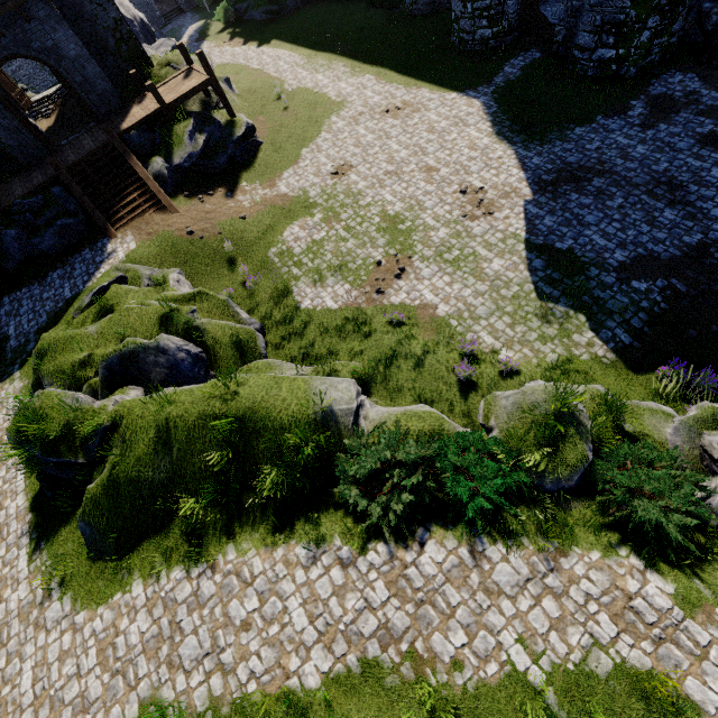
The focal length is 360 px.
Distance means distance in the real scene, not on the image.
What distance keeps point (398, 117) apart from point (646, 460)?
65.9 ft

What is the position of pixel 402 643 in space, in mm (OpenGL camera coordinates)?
(790, -5202, -6566)

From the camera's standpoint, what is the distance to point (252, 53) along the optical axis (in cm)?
3033

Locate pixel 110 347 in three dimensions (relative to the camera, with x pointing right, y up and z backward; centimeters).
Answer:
(-861, 41, -1245)

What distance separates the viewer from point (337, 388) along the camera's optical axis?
893 cm

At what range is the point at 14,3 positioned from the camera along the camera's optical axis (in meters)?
15.0

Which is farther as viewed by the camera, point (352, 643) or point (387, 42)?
point (387, 42)

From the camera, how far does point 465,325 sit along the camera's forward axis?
12281 mm

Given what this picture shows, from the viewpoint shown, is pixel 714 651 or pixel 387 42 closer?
pixel 714 651

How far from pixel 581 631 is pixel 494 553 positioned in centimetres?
174

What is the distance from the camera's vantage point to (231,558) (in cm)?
764

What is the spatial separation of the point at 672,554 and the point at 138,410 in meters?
11.6

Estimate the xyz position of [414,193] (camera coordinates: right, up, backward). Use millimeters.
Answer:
(2521, 7512, -16297)

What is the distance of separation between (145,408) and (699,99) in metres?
24.1

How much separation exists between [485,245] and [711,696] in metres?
12.7

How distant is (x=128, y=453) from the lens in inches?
335

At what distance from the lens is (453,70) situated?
69.6ft

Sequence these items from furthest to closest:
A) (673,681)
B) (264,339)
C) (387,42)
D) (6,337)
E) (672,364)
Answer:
1. (387,42)
2. (6,337)
3. (264,339)
4. (672,364)
5. (673,681)

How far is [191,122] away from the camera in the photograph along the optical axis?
727 inches

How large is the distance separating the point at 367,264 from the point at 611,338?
898 centimetres

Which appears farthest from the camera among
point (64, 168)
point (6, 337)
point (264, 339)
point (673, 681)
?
point (64, 168)

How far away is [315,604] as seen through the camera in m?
6.95

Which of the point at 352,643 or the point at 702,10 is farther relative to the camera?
the point at 702,10
